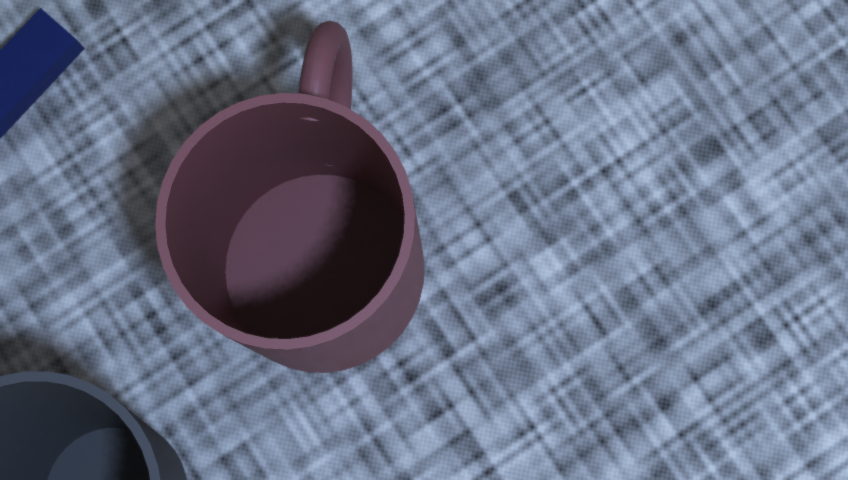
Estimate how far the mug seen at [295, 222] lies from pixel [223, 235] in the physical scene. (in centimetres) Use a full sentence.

The direct distance between pixel [223, 235] and the mug seen at [295, 222] works out to 2.9 cm.

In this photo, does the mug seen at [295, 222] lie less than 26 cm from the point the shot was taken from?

no

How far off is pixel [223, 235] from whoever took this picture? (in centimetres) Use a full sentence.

The depth at pixel [223, 235] is 50.7 cm.

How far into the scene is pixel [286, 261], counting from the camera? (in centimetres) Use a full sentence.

Pixel [286, 261] sits 52.0 cm from the camera.

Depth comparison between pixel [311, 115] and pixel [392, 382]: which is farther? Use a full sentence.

Comparing how far pixel [311, 115] and pixel [392, 382] are from the camera, the farther is pixel [392, 382].

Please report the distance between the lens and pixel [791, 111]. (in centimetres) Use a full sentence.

Relative to the camera, pixel [791, 111] sits at a depth of 52.8 cm.

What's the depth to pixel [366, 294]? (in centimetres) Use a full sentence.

By my estimate, pixel [366, 294] is 51.7 cm from the camera.

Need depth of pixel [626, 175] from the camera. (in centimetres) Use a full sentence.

Pixel [626, 175] is at a depth of 52.6 cm.

